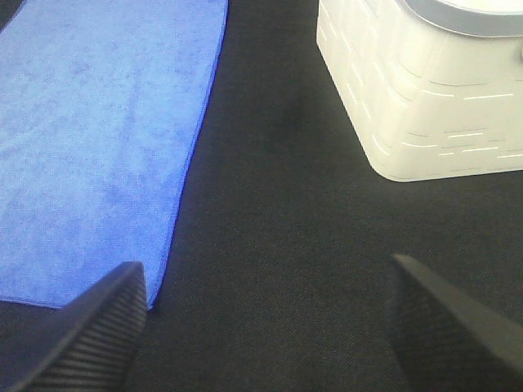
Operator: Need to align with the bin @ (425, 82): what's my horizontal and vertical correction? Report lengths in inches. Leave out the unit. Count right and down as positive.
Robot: [5.5, -1.1]
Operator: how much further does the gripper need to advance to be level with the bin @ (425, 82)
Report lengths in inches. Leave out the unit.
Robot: 9.6
